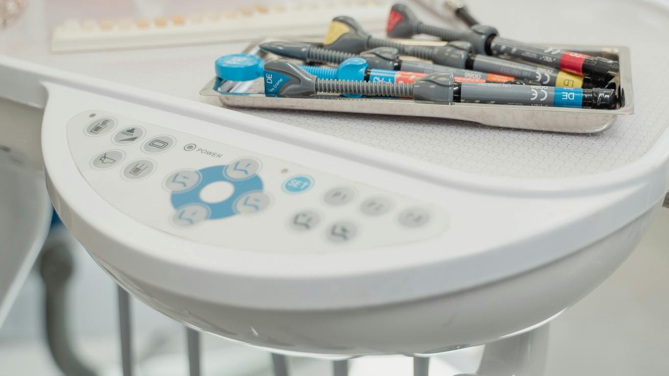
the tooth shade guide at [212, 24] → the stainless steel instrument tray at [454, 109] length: 7 inches
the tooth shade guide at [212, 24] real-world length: 7 inches
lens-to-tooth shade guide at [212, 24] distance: 24 inches
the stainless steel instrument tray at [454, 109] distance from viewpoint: 20 inches
